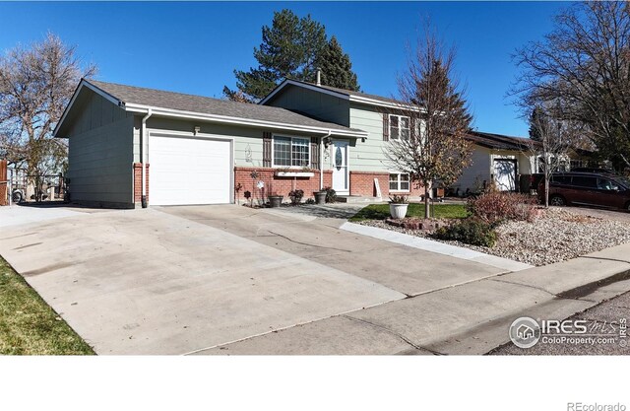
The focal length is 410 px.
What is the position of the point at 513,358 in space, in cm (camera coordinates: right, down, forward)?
(174, 134, 361)

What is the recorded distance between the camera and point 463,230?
895 centimetres

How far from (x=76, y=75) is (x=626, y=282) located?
31.1m

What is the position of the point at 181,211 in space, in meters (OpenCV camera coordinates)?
(-3.91, 0.17, 12.09)

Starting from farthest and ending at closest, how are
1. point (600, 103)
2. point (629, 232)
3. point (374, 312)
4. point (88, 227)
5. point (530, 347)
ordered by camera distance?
point (600, 103) > point (629, 232) > point (88, 227) > point (374, 312) > point (530, 347)

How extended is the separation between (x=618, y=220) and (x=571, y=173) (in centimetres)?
495

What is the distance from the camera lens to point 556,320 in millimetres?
4590

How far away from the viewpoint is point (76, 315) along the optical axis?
4414 millimetres

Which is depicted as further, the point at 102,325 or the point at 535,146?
the point at 535,146

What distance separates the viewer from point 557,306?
5.16 m

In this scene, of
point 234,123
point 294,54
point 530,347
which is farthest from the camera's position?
point 294,54

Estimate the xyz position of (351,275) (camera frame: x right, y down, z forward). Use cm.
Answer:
(56, 106, 623)

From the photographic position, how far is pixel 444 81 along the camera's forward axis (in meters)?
10.8

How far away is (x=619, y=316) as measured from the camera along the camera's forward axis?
4.71 metres

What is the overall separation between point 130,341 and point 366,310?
2512 mm

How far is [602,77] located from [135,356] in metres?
25.9

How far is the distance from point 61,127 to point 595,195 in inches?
919

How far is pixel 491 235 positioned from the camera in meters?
8.77

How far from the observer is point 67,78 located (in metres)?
27.1

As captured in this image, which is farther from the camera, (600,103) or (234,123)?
(600,103)

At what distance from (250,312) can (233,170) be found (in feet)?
34.2

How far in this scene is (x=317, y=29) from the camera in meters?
39.8

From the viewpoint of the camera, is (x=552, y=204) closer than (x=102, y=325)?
No
